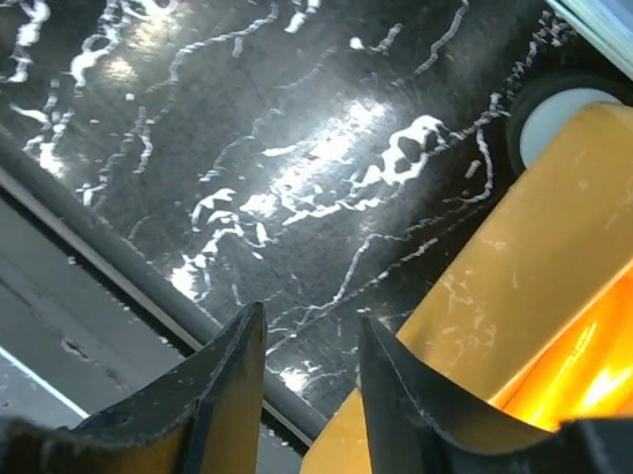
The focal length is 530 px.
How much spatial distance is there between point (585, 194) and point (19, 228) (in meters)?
0.353

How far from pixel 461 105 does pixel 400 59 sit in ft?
0.129

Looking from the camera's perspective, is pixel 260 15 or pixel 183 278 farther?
pixel 183 278

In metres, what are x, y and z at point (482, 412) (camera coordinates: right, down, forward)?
(0.024, 0.026, 0.076)

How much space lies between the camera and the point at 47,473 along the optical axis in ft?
0.131

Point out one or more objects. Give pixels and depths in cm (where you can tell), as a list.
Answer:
- yellow bin [578, 221]: 14.1 cm
- wheel [558, 128]

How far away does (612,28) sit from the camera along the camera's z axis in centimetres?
14.5

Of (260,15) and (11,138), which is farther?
(11,138)

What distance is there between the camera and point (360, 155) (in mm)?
297

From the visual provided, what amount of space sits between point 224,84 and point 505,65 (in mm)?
147

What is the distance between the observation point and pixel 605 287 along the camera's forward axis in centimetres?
11.8

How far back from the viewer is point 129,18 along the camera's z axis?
11.14 inches

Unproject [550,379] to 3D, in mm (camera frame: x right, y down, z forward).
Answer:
(92, 56, 206)

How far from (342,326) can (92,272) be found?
0.180 m

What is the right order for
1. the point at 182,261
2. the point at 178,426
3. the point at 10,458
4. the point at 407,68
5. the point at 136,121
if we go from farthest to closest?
the point at 182,261 > the point at 136,121 > the point at 407,68 > the point at 178,426 > the point at 10,458

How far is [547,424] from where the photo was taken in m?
0.211

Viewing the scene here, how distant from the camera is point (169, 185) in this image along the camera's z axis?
12.85 inches

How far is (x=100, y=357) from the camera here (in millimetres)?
402
